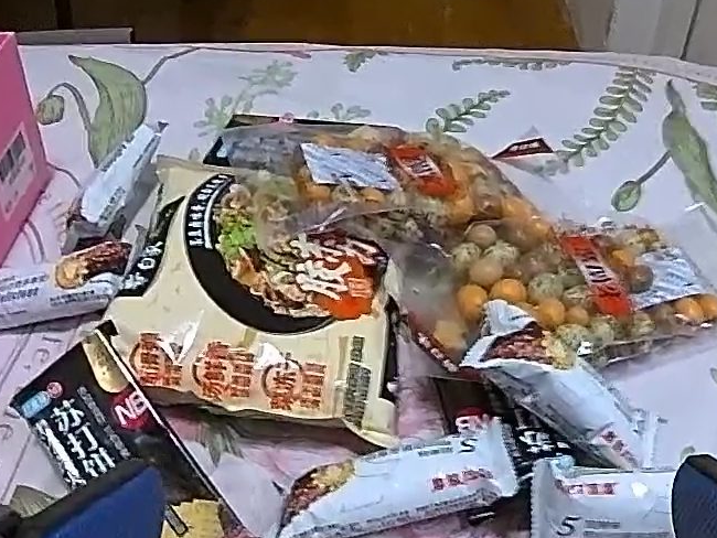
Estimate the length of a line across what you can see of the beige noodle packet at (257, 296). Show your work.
Real span ≈ 13.1 cm
Opposite edges: (132, 270), (393, 326)
Apparent span = √((393 − 132)² + (326 − 270)²) = 267 px
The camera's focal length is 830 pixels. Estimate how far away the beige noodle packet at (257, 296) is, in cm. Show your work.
Depth = focal length × real span / apparent span = 830 × 13.1 / 267 = 40.7 cm
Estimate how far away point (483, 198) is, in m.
0.442
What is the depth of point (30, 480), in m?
0.340
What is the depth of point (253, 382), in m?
0.363
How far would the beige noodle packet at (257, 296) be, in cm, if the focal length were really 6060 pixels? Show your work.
Depth = focal length × real span / apparent span = 6060 × 13.1 / 267 = 297.3 cm
